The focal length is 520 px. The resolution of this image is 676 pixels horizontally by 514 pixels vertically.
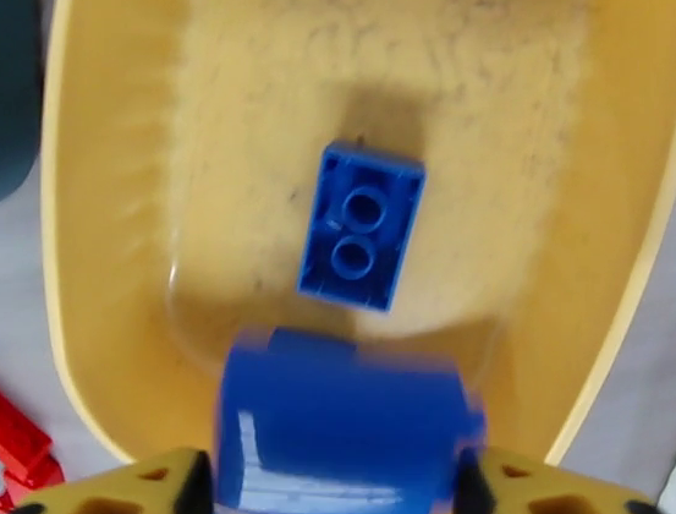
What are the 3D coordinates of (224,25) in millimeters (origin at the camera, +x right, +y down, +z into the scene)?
(-40, -79, 162)

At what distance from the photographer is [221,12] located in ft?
0.526

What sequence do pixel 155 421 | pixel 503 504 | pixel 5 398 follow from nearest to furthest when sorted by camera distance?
pixel 503 504 < pixel 155 421 < pixel 5 398

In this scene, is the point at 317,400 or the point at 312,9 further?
the point at 312,9

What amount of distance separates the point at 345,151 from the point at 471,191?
1.95 inches

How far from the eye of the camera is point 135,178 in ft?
0.562

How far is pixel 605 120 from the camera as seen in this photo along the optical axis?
0.135m

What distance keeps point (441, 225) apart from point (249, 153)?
0.072 meters

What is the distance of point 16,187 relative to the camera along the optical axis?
201 millimetres

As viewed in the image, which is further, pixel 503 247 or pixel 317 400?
pixel 503 247

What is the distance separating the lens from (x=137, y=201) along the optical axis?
6.94 inches

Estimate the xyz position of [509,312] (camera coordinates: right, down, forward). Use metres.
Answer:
(0.063, 0.021, 0.182)

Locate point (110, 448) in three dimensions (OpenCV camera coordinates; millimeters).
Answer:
(-81, 69, 161)

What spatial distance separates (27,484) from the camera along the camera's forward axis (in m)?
0.250

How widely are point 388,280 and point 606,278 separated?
67mm

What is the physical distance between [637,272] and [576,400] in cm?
4.0

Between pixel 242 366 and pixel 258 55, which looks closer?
pixel 242 366

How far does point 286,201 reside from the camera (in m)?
0.183

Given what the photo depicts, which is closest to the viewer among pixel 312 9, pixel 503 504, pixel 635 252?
pixel 503 504

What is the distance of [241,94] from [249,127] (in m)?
0.012

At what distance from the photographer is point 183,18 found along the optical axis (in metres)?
0.156

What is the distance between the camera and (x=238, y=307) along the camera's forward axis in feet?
0.665

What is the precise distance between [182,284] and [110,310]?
0.035 metres
